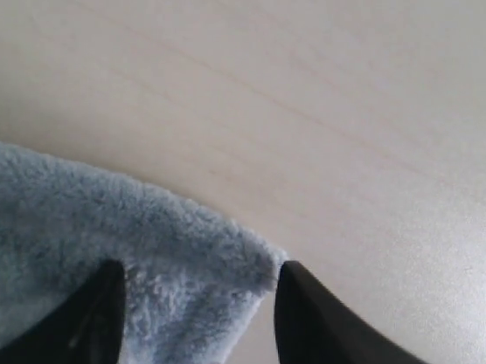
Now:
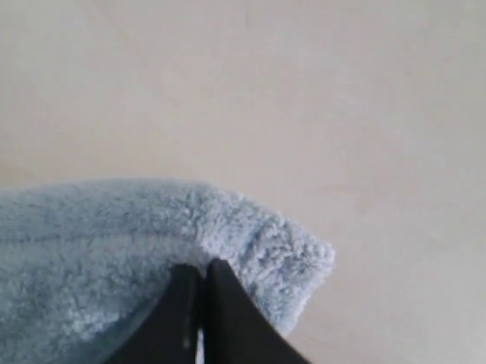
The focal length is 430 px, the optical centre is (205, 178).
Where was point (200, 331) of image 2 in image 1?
on the gripper
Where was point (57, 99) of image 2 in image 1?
out of view
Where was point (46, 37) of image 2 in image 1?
out of view
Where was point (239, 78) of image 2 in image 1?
out of view
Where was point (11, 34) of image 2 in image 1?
out of view
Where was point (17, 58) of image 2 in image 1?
out of view
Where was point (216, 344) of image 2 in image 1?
on the gripper
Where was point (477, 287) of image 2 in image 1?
out of view
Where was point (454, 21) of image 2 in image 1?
out of view
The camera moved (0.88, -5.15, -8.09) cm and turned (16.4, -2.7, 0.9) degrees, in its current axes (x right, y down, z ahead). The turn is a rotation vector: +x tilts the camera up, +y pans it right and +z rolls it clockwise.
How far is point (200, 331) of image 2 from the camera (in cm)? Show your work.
Same point in image 1: it moves with the camera, so can't triangulate
Depth: about 10.2 cm
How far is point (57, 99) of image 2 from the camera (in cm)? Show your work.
Same point in image 1: out of view, so can't triangulate
Depth: about 18.5 cm
